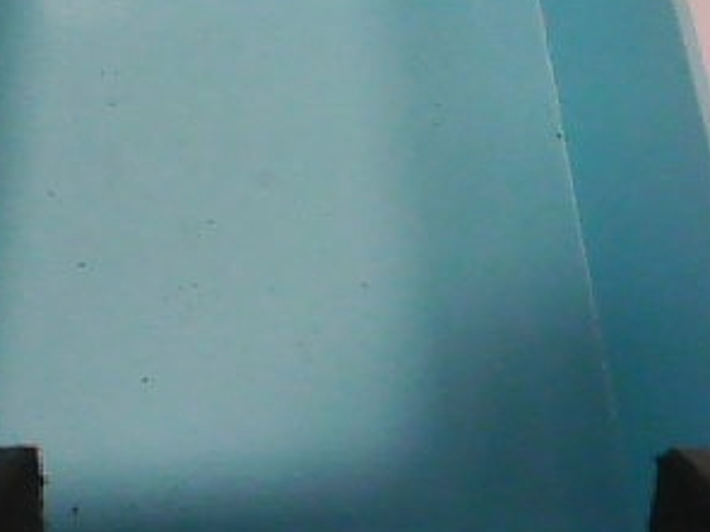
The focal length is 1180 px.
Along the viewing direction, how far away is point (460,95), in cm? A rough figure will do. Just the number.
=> 43
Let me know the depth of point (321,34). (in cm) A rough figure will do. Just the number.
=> 44
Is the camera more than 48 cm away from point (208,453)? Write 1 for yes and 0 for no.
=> 0
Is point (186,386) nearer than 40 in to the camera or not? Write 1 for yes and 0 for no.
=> 1
